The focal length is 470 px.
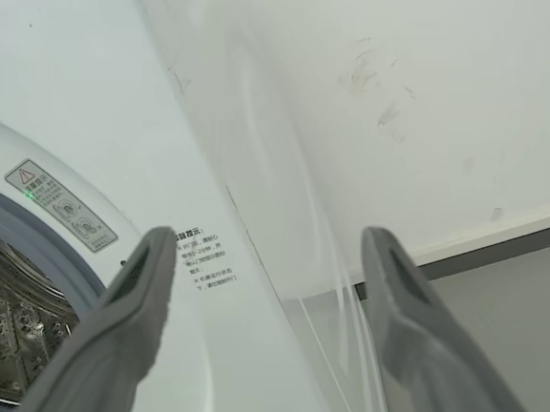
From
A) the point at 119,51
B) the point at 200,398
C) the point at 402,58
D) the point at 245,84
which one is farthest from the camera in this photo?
the point at 402,58

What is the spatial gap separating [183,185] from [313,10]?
63.1cm

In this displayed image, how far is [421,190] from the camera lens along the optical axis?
36.95 inches

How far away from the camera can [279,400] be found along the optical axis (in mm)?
367

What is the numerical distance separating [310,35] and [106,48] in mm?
632

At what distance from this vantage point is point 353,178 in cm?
94.2

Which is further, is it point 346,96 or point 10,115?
point 346,96

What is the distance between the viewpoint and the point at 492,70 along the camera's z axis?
837 millimetres

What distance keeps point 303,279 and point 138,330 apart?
14.24 inches

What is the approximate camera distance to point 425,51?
2.738 ft

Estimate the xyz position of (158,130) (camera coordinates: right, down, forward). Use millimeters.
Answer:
(-71, -46, 283)

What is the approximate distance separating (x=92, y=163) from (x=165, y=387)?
0.211 meters

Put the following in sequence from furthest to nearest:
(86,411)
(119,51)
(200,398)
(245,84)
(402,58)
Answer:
(402,58) → (245,84) → (200,398) → (119,51) → (86,411)

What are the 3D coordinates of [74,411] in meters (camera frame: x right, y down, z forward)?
(-0.029, 0.030, 0.066)

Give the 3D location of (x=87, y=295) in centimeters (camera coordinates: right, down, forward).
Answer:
(-14.5, 6.9, 35.8)

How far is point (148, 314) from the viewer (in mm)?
87

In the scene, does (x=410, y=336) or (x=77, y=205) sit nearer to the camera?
(x=410, y=336)

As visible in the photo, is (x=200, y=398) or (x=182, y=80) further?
(x=200, y=398)

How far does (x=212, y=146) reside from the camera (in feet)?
0.967

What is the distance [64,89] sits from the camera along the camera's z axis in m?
0.277

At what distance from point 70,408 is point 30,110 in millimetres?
263

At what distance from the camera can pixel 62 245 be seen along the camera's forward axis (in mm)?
348

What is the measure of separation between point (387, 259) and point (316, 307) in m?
0.369
